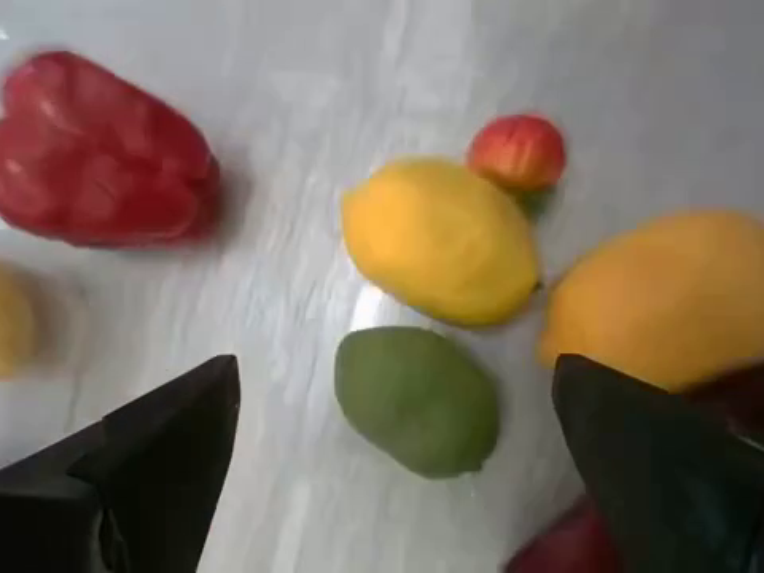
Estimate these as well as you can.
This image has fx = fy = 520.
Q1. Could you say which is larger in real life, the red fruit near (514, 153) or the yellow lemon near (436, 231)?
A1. the yellow lemon

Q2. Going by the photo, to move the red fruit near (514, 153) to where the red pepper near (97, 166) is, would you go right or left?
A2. left

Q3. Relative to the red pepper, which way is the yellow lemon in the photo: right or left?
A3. right

